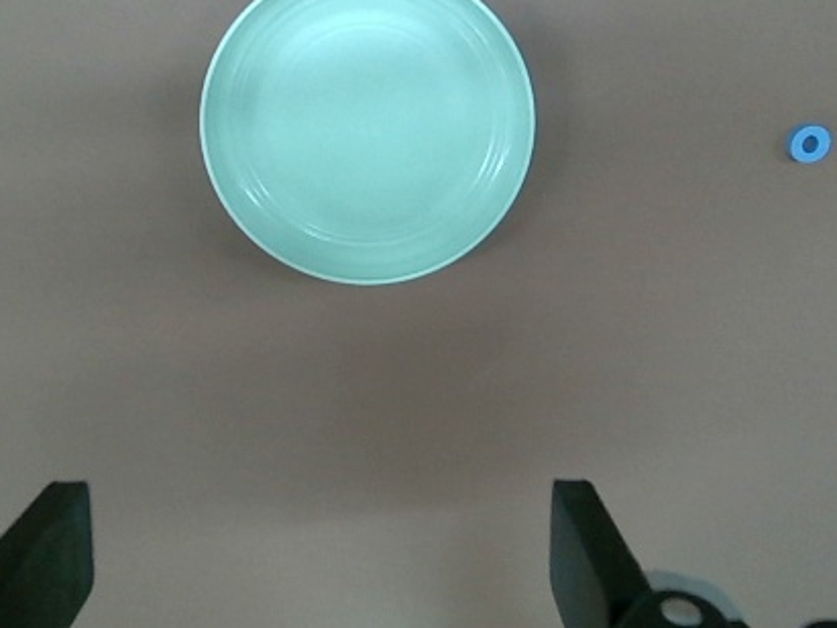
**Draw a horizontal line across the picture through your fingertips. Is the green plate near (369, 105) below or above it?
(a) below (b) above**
(b) above

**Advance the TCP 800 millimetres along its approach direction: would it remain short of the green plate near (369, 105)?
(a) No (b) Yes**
(a) No

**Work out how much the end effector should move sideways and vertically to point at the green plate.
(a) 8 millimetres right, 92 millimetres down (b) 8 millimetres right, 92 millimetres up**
(b) 8 millimetres right, 92 millimetres up

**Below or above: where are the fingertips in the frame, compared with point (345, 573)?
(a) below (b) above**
(b) above

